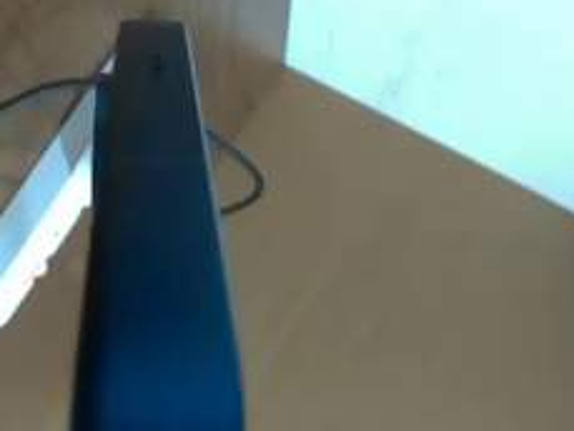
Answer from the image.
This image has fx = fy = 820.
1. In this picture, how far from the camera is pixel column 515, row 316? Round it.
It's about 89 cm away.
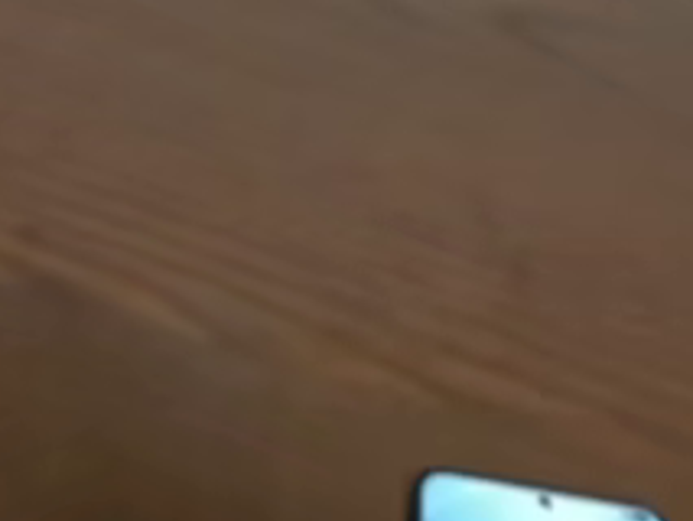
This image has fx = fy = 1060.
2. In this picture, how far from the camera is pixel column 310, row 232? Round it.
It's about 37 cm away.
